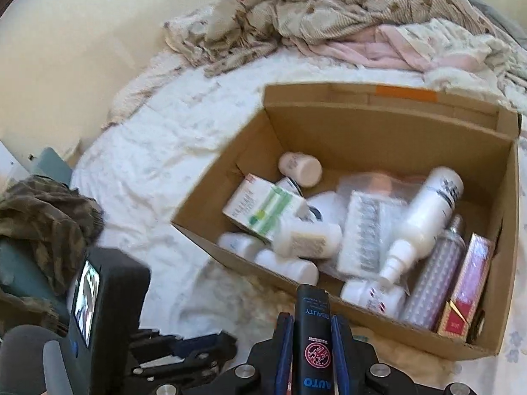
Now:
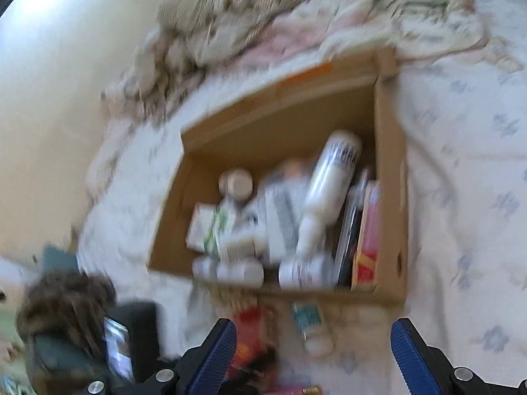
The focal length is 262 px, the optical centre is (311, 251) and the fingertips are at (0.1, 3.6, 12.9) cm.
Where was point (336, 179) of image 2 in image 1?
[441, 218]
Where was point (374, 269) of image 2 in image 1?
[464, 325]
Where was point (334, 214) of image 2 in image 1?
[427, 251]
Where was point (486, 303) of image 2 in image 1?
[525, 380]
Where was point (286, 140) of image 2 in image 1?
[382, 150]
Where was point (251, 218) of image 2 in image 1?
[314, 215]
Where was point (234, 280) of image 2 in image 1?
[283, 274]
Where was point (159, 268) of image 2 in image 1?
[184, 226]
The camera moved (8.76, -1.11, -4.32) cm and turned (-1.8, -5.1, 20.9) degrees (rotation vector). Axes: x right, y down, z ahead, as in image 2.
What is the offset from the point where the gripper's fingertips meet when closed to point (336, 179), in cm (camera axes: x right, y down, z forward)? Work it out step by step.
Match in image 1: (441, 218)
Lens distortion: too large to triangulate
Depth by eye ≈ 24.0 cm
Right of the camera ≈ 2.4 cm
Down from the camera ≈ -6.8 cm
From the fingertips = (right, down, depth) - fingertips = (2.4, -6.8, 24.0) - (0.1, 3.6, 12.9) = (2.3, -10.4, 11.1) cm
If I closed now, would that point be between the fingertips? no
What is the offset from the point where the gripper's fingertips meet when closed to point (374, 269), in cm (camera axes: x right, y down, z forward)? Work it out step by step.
Match in image 1: (464, 325)
Lens distortion: too large to triangulate
Depth by eye ≈ 19.6 cm
Right of the camera = (x - centre x) · depth / focal length = (374 - 311) · 19.6 / 262 = 4.7 cm
Down from the camera = (y - centre y) · depth / focal length = (269 - 251) · 19.6 / 262 = 1.3 cm
From the fingertips = (right, down, depth) - fingertips = (4.7, 1.3, 19.6) - (0.1, 3.6, 12.9) = (4.6, -2.3, 6.7) cm
If I closed now, would that point be between the fingertips? no
